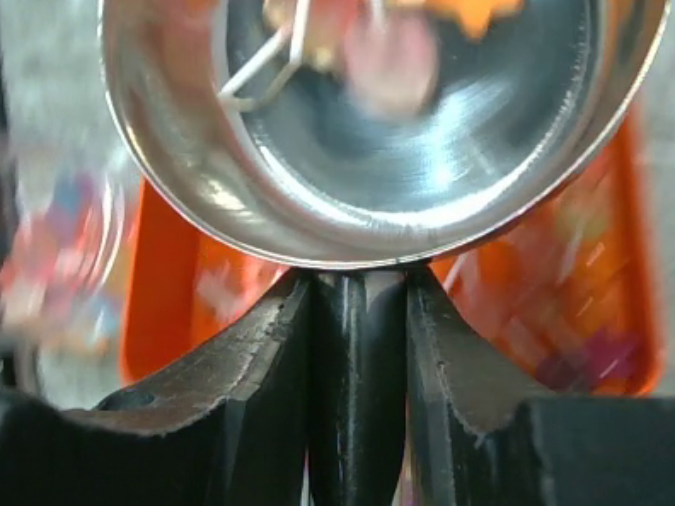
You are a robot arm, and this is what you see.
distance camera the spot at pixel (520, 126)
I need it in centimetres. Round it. Around 12 cm.
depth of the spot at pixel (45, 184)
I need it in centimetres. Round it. Around 33 cm.
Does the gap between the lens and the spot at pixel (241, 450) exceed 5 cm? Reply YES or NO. YES.
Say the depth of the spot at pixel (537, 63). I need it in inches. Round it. Around 5 in.
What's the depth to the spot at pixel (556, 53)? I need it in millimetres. Around 121 mm.
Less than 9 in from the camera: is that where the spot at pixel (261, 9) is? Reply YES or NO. YES.
